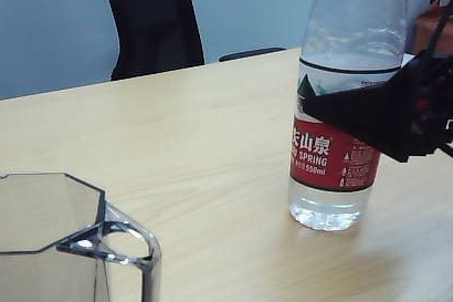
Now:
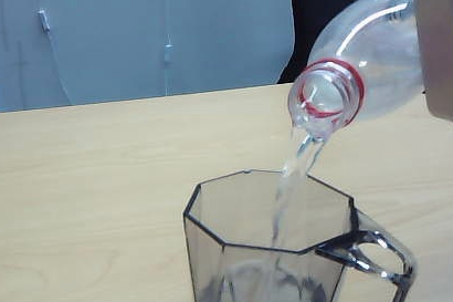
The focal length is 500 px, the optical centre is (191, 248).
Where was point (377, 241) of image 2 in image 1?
[125, 230]
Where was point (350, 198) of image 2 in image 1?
[101, 191]
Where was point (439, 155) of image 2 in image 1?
[234, 140]
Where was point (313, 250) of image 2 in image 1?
[53, 247]
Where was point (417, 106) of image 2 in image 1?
[217, 97]
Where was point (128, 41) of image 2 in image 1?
out of view
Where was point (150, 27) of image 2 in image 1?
out of view
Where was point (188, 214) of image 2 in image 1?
out of view
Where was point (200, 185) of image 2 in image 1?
out of view
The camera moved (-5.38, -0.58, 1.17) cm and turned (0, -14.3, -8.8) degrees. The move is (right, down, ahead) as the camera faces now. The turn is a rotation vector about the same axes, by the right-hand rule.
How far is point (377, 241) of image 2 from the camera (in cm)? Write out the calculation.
Match in image 1: (125, 230)
Lens distortion: small
Without the rotation = (125, 230) rotated by (0, 14.3, 8.8) degrees = (253, 230)
Disparity in x = 253 − 377 = -124 px
Pixels from centre = 253 − 191 = 62 px
Depth = (focal length × move right − pixels from centre × move ahead) ÷ disparity = (500 × (-5.38) − 62 × 1.17) ÷ (-124) = (-2690 − 72.54) ÷ (-124) = -2762.54 ÷ (-124) = 22.3 cm
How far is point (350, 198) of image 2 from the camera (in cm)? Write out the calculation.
Match in image 1: (101, 191)
Lens distortion: small
Without the rotation = (101, 191) rotated by (0, 14.3, 8.8) degrees = (236, 188)
Disparity in x = 236 − 350 = -114 px
Pixels from centre = 236 − 191 = 45 px
Depth = (focal length × move right − pixels from centre × move ahead) ÷ disparity = (500 × (-5.38) − 45 × 1.17) ÷ (-114) = (-2690 − 52.65) ÷ (-114) = -2742.65 ÷ (-114) = 24.1 cm
